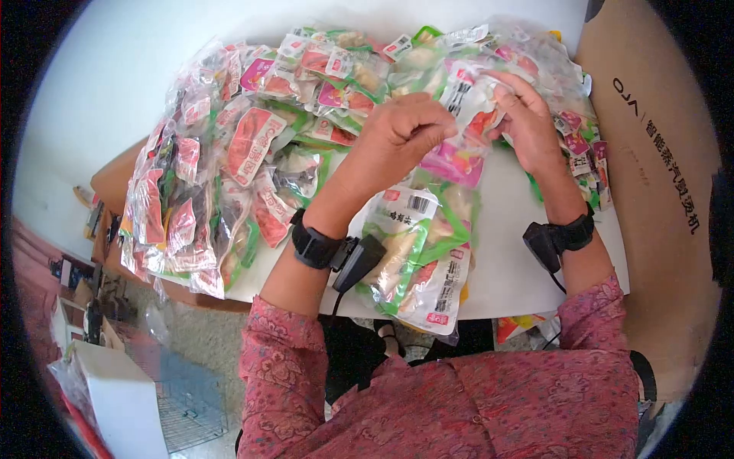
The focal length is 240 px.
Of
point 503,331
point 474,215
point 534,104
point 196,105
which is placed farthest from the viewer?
point 503,331

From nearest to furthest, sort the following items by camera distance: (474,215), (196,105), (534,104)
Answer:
(534,104)
(474,215)
(196,105)

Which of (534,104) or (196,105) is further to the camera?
(196,105)

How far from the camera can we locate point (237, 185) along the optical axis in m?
0.34

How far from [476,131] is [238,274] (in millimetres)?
374

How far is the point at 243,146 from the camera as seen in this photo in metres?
0.33

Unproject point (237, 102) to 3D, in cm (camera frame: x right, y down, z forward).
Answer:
(-25.5, -24.4, 35.1)

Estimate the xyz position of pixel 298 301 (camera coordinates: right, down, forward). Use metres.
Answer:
(-0.077, 0.078, 0.237)

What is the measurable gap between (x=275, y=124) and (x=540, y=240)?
432 millimetres

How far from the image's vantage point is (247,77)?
0.963 ft

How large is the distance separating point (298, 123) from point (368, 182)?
26.1 centimetres

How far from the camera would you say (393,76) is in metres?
0.42

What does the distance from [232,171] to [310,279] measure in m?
0.24

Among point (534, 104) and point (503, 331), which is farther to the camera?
point (503, 331)

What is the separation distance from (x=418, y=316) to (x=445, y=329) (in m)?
0.03

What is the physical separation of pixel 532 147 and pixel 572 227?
107mm

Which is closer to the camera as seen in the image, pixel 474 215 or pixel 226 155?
pixel 474 215

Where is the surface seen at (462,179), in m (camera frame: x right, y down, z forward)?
(0.104, -0.056, 0.246)

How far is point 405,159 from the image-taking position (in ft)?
0.64

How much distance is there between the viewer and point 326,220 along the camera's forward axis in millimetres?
216

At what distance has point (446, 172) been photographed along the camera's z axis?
250mm

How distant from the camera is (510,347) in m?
0.80

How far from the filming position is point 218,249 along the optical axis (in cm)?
29.9
